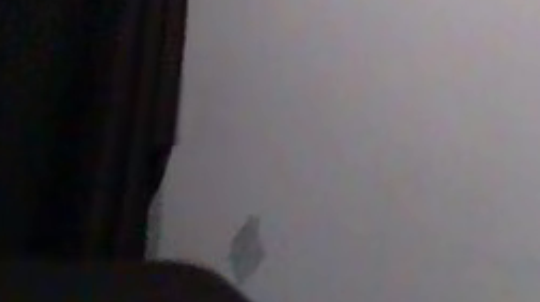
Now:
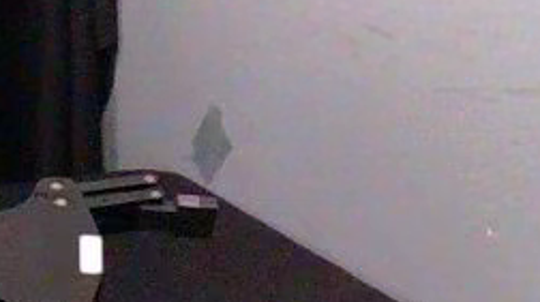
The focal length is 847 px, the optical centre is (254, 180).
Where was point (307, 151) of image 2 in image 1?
[334, 276]
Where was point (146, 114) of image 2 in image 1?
[191, 210]
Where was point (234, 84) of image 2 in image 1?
[275, 201]
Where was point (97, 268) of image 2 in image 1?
out of view
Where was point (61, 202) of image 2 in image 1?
out of view
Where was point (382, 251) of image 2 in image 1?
out of view
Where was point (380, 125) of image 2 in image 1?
[403, 267]
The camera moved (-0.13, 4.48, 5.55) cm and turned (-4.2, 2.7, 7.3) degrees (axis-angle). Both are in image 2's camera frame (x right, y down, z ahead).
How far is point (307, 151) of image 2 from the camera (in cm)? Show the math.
Same point in image 1: (334, 276)
Lens distortion: small
Corrected for the turn = (334, 276) rotated by (4.2, -2.7, -7.3) degrees = (301, 205)
Parallax in y = 205 − 151 = 54 px
Pixels from centre = 205 − 180 = 25 px
Depth = (focal length × move down − pixels from centre × move ahead) ÷ parallax = (847 × 4.48 − 25 × 5.55) ÷ 54 = (3794.56 − 138.75) ÷ 54 = 3655.81 ÷ 54 = 67.7 cm
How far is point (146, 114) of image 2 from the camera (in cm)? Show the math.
Same point in image 1: (191, 210)
Lens distortion: small
Corrected for the turn = (191, 210) rotated by (4.2, -2.7, -7.3) degrees = (151, 158)
Parallax in y = 158 − 114 = 44 px
Pixels from centre = 158 − 180 = -22 px
Depth = (focal length × move down − pixels from centre × move ahead) ÷ parallax = (847 × 4.48 − (-22) × 5.55) ÷ 44 = (3794.56 − (-122.1)) ÷ 44 = 3916.66 ÷ 44 = 89.0 cm
